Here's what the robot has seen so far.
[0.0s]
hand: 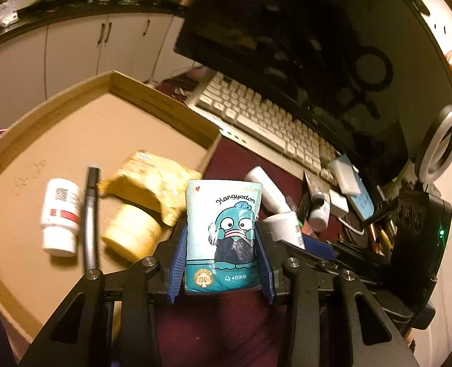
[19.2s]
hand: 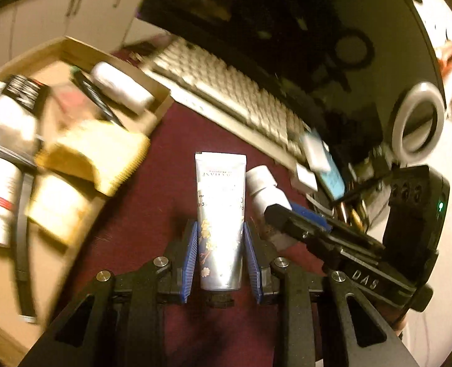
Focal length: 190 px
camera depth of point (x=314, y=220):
17.1 centimeters.
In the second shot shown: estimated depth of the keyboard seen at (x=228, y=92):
30.9 centimeters.
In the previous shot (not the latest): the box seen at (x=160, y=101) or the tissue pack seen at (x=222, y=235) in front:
The tissue pack.
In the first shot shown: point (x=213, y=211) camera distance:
11.6 centimeters.
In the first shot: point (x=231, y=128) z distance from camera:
33.0 centimeters.
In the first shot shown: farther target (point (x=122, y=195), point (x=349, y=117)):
Point (x=349, y=117).
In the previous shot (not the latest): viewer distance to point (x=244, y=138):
33.4 centimeters.
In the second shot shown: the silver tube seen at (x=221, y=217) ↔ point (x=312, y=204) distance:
28.9 centimeters.
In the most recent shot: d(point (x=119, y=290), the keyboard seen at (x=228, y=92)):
32.3 centimeters.
